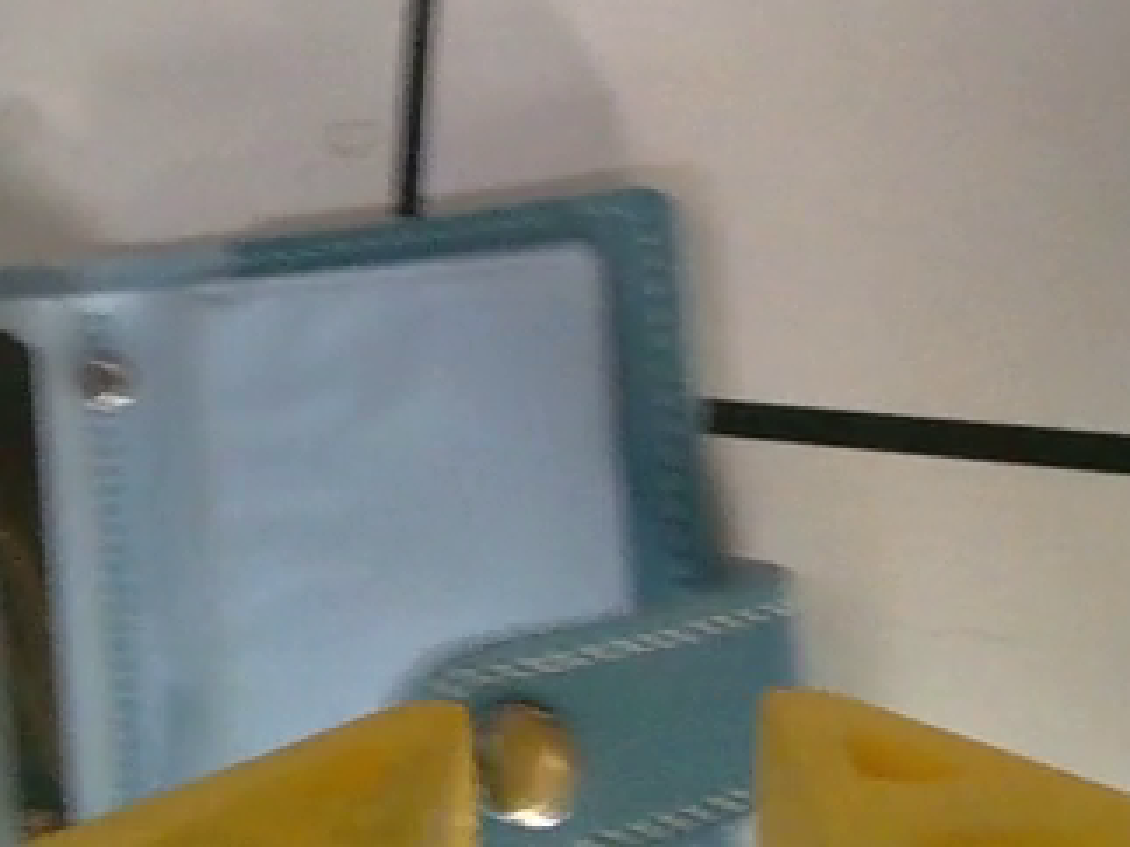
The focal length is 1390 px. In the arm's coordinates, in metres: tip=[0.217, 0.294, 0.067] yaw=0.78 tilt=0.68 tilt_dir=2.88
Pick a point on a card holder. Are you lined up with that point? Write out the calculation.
Card holder: pixel (372, 467)
Where the gripper would land, going straight down: (800, 656)
Gap right in the picture ≈ -0.052 m
Gap up in the picture ≈ 0.019 m
Picture right, in the arm's axes = (cos(yaw), sin(yaw)) = (cos(0.78), sin(0.78)) = (0.711, 0.703)
Picture up, in the arm's axes = (-sin(yaw), cos(yaw)) = (-0.703, 0.711)
Move = gap right × picture right + gap up × picture up = -0.052 × (0.711, 0.703) + 0.019 × (-0.703, 0.711) = (-0.050, -0.023) m
Target = tip + move = (0.217, 0.294) + (-0.050, -0.023) = (0.167, 0.271) m
Distance to move = √((-0.050)² + (-0.023)²) = 0.055 m
Lined up (within 0.02 m)? 0.055 ≥ 0.02, so no
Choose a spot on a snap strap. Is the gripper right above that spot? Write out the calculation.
Snap strap: pixel (617, 722)
Where the gripper would land, going straight down: (800, 656)
Gap right in the picture ≈ -0.016 m
Gap up in the picture ≈ -0.006 m
Picture right, in the arm's axes = (cos(yaw), sin(yaw)) = (cos(0.78), sin(0.78)) = (0.711, 0.703)
Picture up, in the arm's axes = (-sin(yaw), cos(yaw)) = (-0.703, 0.711)
Move = gap right × picture right + gap up × picture up = -0.016 × (0.711, 0.703) + (-0.006) × (-0.703, 0.711) = (-0.007, -0.016) m
Target = tip + move = (0.217, 0.294) + (-0.007, -0.016) = (0.210, 0.278) m
Distance to move = √((-0.007)² + (-0.016)²) = 0.017 m
Lined up (within 0.02 m)? 0.017 < 0.02, so yes
